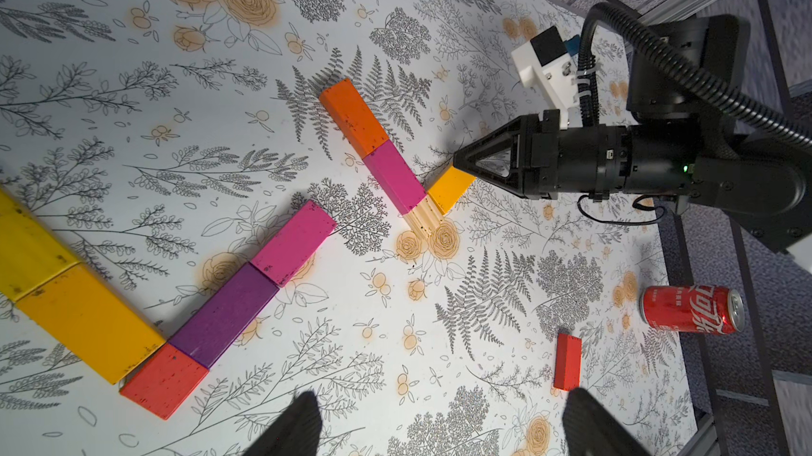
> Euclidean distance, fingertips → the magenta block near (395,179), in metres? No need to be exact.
Approx. 0.22 metres.
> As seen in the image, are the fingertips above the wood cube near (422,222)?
No.
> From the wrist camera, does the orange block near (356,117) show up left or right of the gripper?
Left.
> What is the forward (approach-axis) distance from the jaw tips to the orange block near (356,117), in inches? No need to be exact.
Approx. 9 inches.
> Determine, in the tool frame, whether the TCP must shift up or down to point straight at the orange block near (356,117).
Up.
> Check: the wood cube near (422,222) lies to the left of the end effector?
Yes.
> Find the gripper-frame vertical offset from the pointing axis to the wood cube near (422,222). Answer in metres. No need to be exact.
0.05 metres down.
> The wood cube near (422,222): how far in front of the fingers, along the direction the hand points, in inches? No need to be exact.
Approx. 8 inches.
